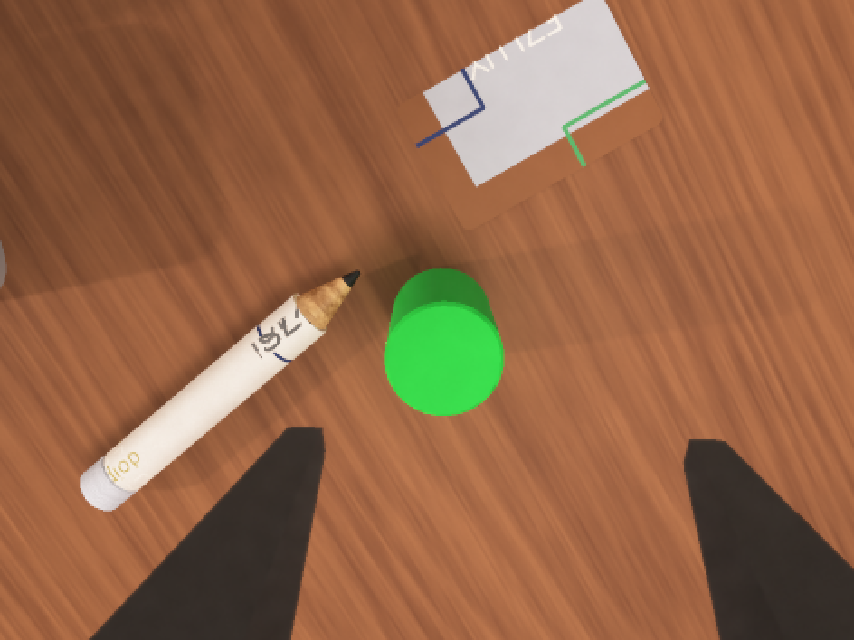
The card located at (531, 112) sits 6.9 inches from the gripper's fingertips.
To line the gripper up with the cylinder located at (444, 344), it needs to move 0.6 inches left.
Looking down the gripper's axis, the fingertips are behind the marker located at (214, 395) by 4.4 inches.
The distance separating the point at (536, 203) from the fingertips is 6.7 inches.
